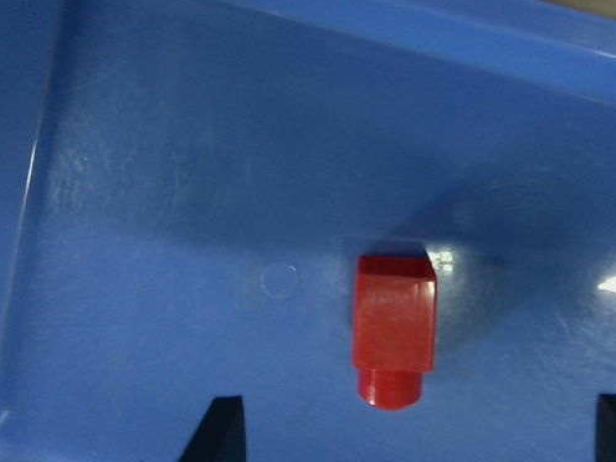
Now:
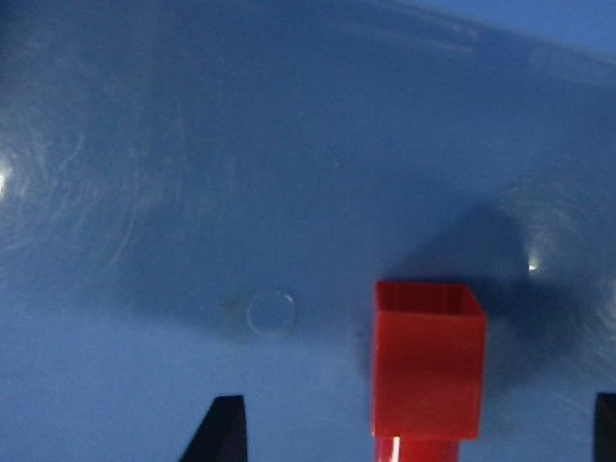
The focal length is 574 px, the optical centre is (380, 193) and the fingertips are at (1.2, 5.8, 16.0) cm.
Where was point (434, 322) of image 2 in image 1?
[400, 282]
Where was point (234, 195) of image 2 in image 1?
[250, 189]
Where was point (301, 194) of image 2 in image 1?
[302, 188]
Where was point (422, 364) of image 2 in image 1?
[391, 313]
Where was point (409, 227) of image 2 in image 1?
[386, 213]
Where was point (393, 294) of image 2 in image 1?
[372, 266]
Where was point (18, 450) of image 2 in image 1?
[81, 382]
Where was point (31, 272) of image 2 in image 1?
[97, 247]
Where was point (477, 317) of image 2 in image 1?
[434, 279]
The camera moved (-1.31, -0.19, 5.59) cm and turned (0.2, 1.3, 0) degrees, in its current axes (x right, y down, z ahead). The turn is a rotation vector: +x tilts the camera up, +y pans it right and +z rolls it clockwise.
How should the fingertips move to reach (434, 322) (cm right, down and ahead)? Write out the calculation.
Match in image 1: (400, 282)
Lens distortion: small
Corrected for the turn = (400, 282) rotated by (-0.2, -1.3, 0) degrees = (387, 284)
Shift in x = 387 - 434 = -47 px
Pixels from centre = 387 - 380 = 7 px
Depth = (focal length * move right - pixels from centre * move ahead) / shift = (574 * (-1.31) - 7 * 5.59) / (-47) = (-751.94 - 39.13) / (-47) = -791.07 / (-47) = 16.8 cm
Right of the camera = (x - centre x) * depth / focal length = (434 - 380) * 16.8 / 574 = 1.6 cm
Down from the camera = (y - centre y) * depth / focal length = (322 - 193) * 16.8 / 574 = 3.8 cm
From the fingertips = (right, down, depth) - fingertips = (1.6, 3.8, 16.8) - (1.2, 5.8, 16.0) = (0.4, -2.0, 0.8) cm
If I closed now, would that point be between the fingertips? no
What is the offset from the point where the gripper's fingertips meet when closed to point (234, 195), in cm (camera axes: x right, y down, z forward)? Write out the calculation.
Match in image 1: (250, 189)
Lens distortion: small
Corrected for the turn = (250, 189) rotated by (-0.2, -1.3, 0) degrees = (236, 191)
Shift in y = 191 - 195 = -4 px, too small to triangulate
Estimated depth: about 18.8 cm
Right of the camera = (x - centre x) * depth / focal length = (234 - 380) * 18.8 / 574 = -4.8 cm
Down from the camera = (y - centre y) * depth / focal length = (195 - 193) * 18.8 / 574 = 0.1 cm
From the fingertips = (right, down, depth) - fingertips = (-4.8, 0.1, 18.8) - (1.2, 5.8, 16.0) = (-6.0, -5.7, 2.8) cm
If I closed now, would that point be between the fingertips? no
